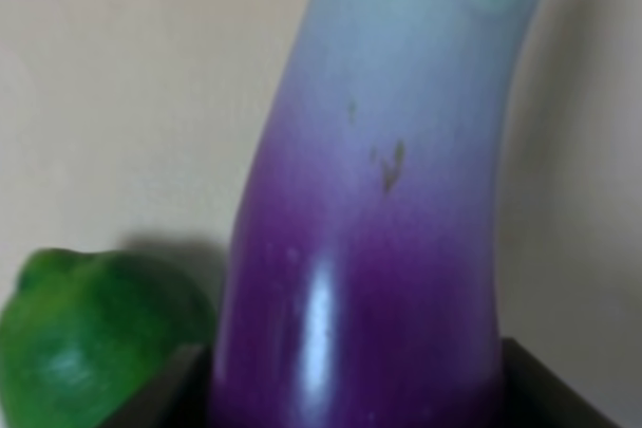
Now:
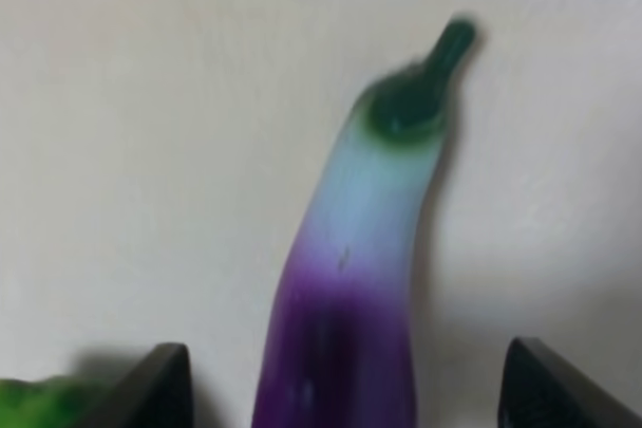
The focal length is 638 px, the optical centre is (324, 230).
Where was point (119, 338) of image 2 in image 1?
[156, 229]
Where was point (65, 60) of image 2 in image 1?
out of view
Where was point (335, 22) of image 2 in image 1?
out of view
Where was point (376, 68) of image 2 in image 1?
out of view
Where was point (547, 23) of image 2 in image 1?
out of view
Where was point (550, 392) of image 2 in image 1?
on the gripper
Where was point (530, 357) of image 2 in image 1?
on the gripper
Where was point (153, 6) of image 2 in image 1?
out of view
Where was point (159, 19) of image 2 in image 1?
out of view
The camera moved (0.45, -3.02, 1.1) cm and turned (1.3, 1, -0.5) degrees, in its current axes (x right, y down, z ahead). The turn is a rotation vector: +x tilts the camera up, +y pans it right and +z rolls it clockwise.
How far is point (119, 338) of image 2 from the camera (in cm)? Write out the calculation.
In image 1: (156, 229)
Lens distortion: small
With the camera's turn undone = (156, 229) rotated by (-1.3, -1, 0.5) degrees = (144, 242)
Parallax in y = 242 - 338 = -96 px
Pixels from centre = 242 - 230 = 12 px
Depth = (focal length * move down - pixels from centre * move ahead) / parallax = (638 * (-3.02) - 12 * 1.1) / (-96) = (-1926.76 - 13.2) / (-96) = -1939.96 / (-96) = 20.2 cm
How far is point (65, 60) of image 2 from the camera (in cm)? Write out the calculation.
In image 1: out of view, so can't triangulate
Depth: about 18.7 cm
